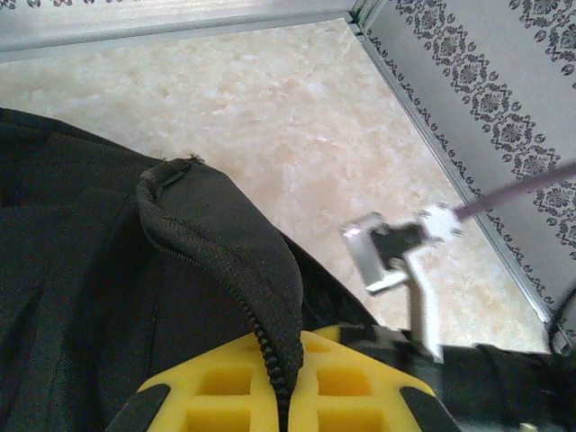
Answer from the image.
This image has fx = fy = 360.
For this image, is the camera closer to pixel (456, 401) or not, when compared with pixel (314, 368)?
no
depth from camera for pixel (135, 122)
0.439 m
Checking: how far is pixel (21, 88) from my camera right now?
0.410 m
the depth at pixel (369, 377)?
0.068 m
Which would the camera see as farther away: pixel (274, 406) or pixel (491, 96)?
pixel (491, 96)
